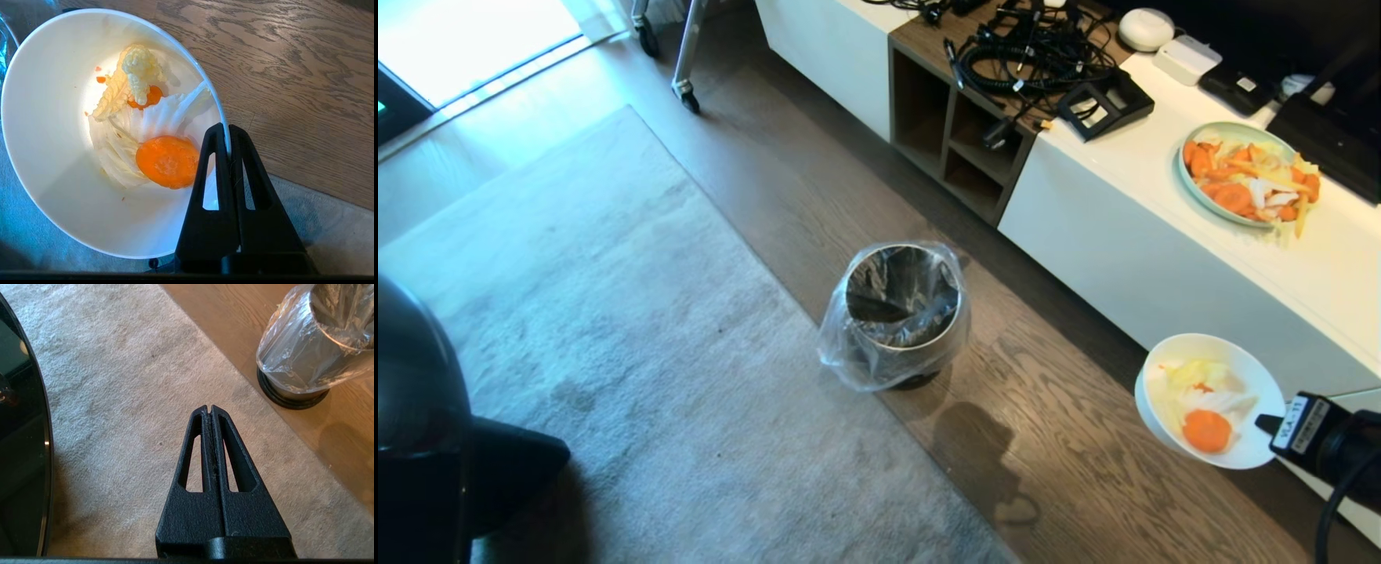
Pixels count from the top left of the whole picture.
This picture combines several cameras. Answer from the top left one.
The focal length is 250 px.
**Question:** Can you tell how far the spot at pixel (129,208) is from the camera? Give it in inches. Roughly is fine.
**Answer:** 6 in

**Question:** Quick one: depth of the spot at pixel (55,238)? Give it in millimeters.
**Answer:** 869 mm

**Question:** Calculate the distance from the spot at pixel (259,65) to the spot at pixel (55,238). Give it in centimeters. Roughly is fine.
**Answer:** 85 cm

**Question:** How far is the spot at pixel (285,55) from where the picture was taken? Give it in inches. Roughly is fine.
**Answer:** 22 in

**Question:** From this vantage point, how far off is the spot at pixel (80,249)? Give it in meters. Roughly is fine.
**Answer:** 0.85 m

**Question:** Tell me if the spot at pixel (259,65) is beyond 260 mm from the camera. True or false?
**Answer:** True

